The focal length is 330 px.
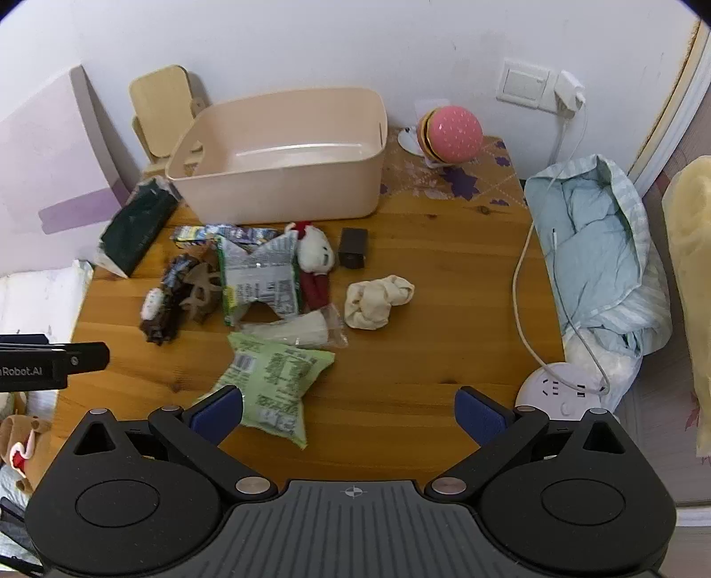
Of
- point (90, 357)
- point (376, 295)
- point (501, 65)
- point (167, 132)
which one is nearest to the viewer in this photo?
point (90, 357)

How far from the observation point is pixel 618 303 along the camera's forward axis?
1.272 ft

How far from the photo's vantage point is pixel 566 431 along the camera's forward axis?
72 millimetres

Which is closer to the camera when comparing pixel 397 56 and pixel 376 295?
pixel 376 295

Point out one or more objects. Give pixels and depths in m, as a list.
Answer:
- grey-and-green snack bag [262, 276]: 0.353 m
- dark green bag [133, 231]: 0.441 m
- plush doll [313, 258]: 0.379 m
- wooden table [422, 356]: 0.369 m
- beige bin [285, 169]: 0.360 m
- black cube [353, 247]: 0.400 m

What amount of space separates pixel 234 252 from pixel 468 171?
39.9 centimetres

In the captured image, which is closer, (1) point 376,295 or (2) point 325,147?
(1) point 376,295

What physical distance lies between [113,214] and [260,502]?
841mm

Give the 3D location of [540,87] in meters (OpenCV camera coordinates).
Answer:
(0.339, -0.398, 0.418)

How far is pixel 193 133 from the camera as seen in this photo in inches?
16.85

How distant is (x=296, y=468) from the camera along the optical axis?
321 mm

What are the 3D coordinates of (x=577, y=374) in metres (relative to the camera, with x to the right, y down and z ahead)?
(0.262, 0.075, 0.311)

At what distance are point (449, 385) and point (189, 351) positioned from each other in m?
0.324

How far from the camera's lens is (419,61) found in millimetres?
428

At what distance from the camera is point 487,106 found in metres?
0.488

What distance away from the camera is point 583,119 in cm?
45.2

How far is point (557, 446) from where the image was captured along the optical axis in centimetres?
7.3

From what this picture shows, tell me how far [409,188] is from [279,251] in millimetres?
246
